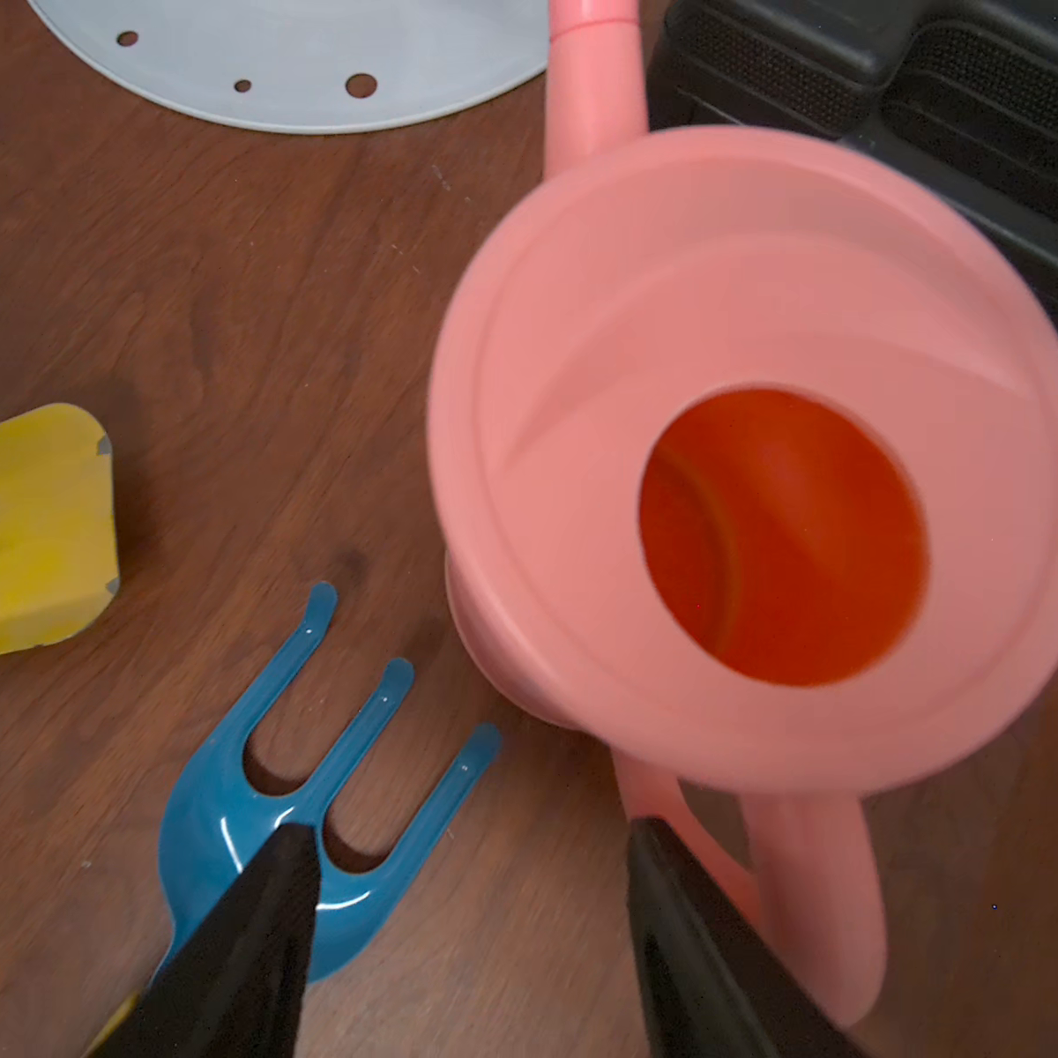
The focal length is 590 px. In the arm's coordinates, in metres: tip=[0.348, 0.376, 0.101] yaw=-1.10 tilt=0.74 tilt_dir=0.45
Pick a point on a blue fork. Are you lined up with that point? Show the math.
Blue fork: pixel (224, 817)
Going straight down, the gripper lands at: (475, 787)
Offset right in the image: about -0.073 m
Offset up in the image: about -0.008 m
Image right, in the arm's axes = (cos(yaw), sin(yaw)) = (cos(-1.10), sin(-1.10)) = (0.454, -0.891)
Image up, in the arm's axes = (-sin(yaw), cos(yaw)) = (0.891, 0.454)
Move = offset right * image right + offset up * image up = -0.073 * (0.454, -0.891) + (-0.008) * (0.891, 0.454) = (-0.040, 0.061) m
Target = tip + move = (0.348, 0.376) + (-0.040, 0.061) = (0.308, 0.437) m
Distance to move = sqrt((-0.040)^2 + 0.061^2) = 0.073 m
Lined up (within 0.02 m)? 0.073 >= 0.02, so no
